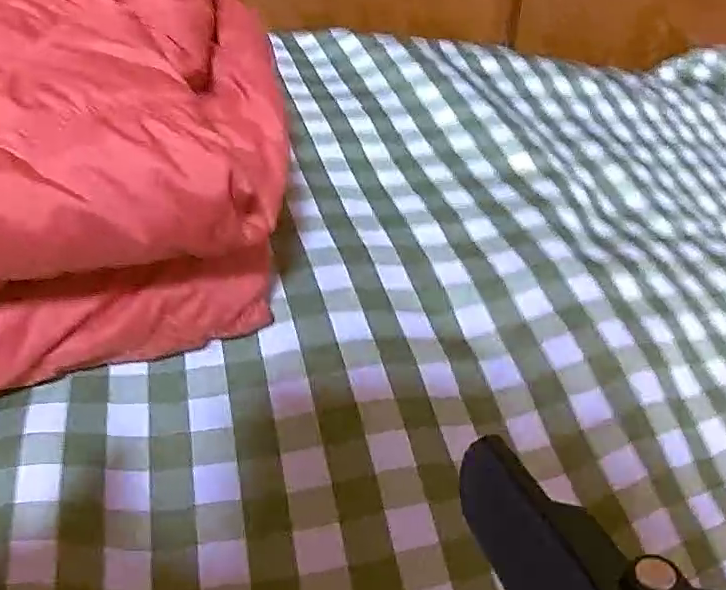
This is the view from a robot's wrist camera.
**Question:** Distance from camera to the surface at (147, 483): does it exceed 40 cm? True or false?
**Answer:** false

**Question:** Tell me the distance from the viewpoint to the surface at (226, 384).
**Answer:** 22 cm

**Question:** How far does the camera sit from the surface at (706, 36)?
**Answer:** 65 cm

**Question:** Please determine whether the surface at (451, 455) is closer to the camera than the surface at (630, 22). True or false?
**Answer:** true

